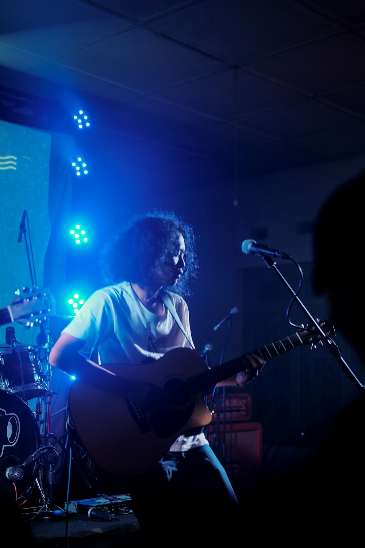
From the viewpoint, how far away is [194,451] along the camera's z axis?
8.02 feet

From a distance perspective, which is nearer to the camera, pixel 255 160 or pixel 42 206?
pixel 42 206

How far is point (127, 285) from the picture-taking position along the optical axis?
2803 mm

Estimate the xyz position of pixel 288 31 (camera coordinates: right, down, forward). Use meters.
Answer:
(0.69, -1.57, 3.93)

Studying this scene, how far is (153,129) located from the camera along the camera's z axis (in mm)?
6027

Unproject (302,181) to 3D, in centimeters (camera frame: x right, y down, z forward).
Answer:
(142, -109, 718)

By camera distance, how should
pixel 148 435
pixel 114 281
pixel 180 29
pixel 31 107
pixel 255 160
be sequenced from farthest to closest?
pixel 255 160 > pixel 31 107 > pixel 180 29 > pixel 114 281 > pixel 148 435

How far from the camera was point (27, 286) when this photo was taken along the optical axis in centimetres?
487

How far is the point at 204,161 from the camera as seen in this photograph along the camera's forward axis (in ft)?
23.3

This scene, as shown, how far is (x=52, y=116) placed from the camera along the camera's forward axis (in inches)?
200

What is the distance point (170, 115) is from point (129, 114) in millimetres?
380

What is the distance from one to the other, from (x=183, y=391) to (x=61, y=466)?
276 cm

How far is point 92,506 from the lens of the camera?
454cm

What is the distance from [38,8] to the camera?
3.71 meters

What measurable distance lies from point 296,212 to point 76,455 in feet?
13.4

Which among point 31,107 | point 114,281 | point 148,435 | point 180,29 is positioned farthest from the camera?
point 31,107

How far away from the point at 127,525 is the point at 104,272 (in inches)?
77.7

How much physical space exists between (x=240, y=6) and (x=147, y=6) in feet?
1.86

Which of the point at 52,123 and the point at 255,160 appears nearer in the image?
the point at 52,123

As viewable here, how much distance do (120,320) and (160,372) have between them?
283 millimetres

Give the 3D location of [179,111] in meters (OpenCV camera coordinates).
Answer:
(-0.03, -1.48, 5.52)

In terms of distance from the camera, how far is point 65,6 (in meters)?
3.69

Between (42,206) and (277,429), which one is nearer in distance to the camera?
(42,206)
